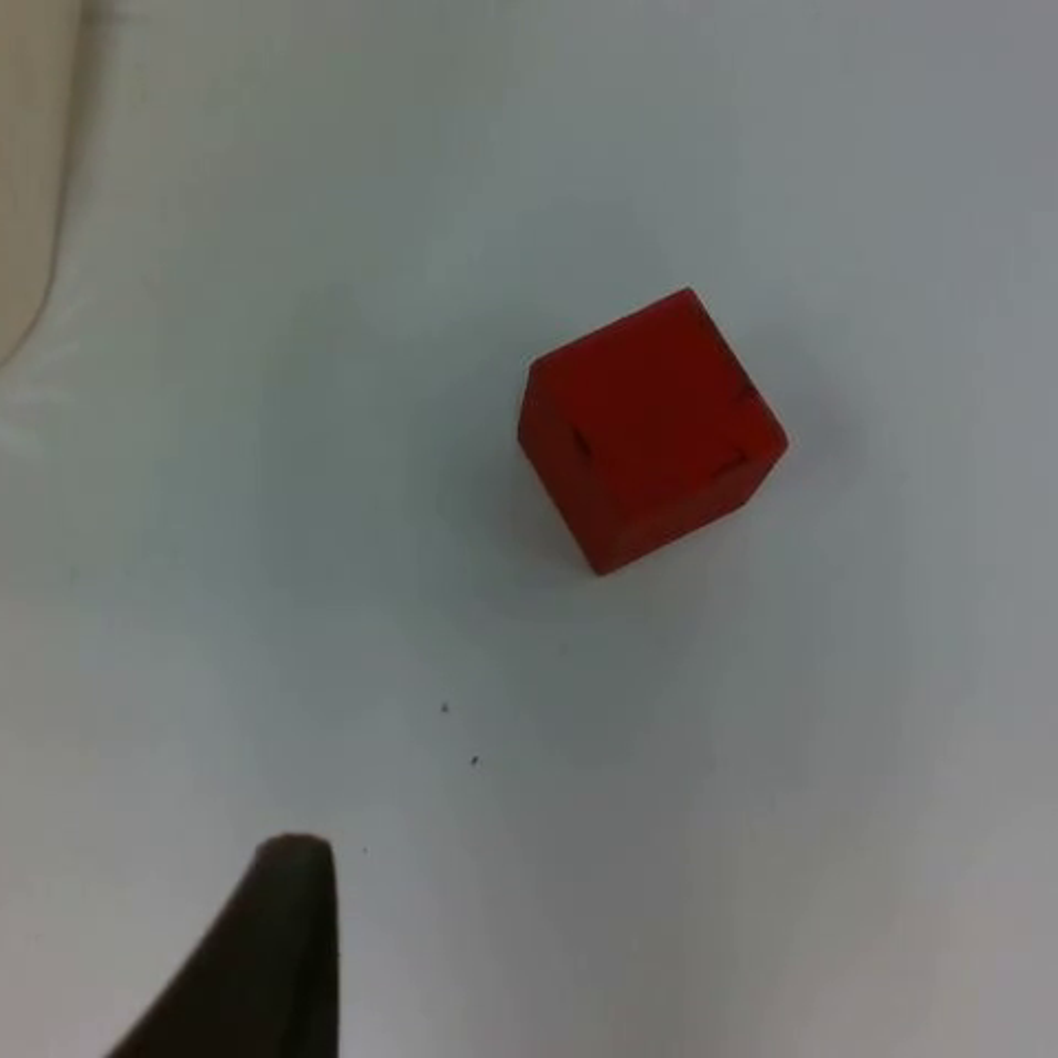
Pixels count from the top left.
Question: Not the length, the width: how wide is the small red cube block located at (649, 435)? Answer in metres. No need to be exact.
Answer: 0.06 m

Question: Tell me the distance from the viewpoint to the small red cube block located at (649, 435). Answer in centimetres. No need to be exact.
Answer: 34 cm

